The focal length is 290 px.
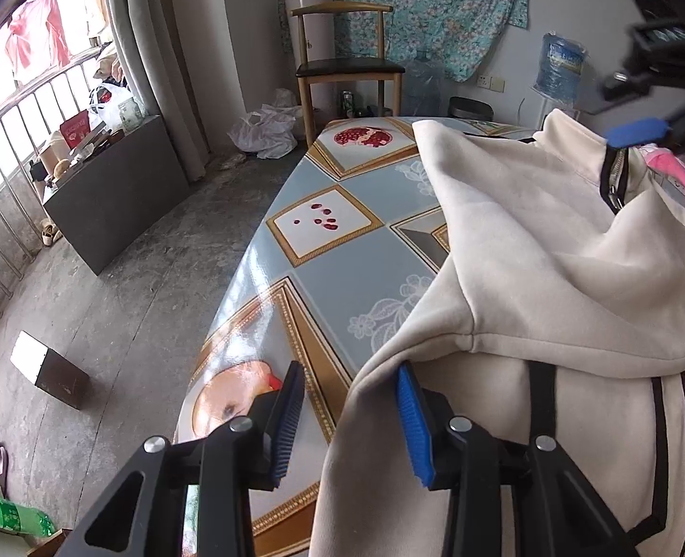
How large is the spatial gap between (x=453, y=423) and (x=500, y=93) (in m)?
1.893

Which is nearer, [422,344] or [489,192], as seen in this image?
[422,344]

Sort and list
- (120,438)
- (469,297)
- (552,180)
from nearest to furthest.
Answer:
(469,297) → (552,180) → (120,438)

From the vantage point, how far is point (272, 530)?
0.084 metres

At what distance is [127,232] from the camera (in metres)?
0.926

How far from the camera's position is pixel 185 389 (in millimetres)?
592

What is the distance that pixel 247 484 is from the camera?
5.8 centimetres

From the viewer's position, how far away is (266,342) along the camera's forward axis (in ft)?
0.481

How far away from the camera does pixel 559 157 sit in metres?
0.240

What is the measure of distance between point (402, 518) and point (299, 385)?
6.9cm

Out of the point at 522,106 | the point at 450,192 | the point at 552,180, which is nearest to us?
the point at 450,192

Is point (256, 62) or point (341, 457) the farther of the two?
point (256, 62)

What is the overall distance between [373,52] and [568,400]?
5.807ft

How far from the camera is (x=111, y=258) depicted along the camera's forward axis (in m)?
0.905

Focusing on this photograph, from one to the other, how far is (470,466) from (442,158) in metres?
0.194

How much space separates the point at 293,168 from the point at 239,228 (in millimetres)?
403

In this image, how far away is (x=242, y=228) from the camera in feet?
3.058

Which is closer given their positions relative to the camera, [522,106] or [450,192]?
[450,192]

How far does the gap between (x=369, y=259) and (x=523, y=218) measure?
0.110m

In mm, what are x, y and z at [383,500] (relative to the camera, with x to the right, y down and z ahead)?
(16, 86, 89)

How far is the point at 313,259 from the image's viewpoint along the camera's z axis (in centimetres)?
18.0

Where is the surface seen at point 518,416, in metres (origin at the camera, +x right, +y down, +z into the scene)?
(0.079, 0.060, 0.102)

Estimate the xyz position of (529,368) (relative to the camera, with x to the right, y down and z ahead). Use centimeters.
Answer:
(9.0, 4.1, 11.5)
